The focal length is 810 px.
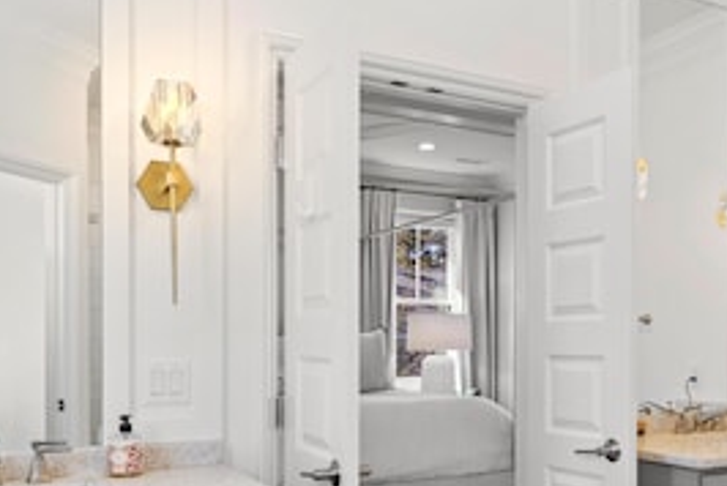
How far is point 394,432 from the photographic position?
4.51 meters

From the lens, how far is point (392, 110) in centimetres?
305

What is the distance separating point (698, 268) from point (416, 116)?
1.33 metres

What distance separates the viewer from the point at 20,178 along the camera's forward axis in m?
2.31

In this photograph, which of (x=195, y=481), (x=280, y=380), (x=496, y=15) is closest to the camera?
(x=195, y=481)

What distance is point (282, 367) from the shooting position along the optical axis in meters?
2.45

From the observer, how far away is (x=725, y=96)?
3.43 meters

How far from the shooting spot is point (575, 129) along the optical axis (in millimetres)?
2681

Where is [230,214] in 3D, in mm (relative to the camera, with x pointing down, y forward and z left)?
(-76, 2486, 385)

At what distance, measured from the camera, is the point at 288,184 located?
243 cm

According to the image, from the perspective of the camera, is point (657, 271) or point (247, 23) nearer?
point (247, 23)

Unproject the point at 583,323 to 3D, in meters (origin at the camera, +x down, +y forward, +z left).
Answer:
(0.26, 2.55, -0.71)

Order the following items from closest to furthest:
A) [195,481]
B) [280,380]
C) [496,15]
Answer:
1. [195,481]
2. [280,380]
3. [496,15]

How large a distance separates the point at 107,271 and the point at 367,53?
1.07m

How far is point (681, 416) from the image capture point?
3.12 metres

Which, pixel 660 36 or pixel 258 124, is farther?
pixel 660 36

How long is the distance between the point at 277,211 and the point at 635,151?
1091 mm

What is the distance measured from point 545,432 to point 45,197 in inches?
67.6

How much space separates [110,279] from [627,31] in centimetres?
216

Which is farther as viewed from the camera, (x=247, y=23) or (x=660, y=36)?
(x=660, y=36)

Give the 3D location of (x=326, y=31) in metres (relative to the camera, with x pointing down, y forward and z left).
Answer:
(-0.60, 2.45, 0.10)

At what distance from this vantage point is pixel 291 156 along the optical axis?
2431mm

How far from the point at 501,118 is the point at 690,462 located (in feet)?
4.69
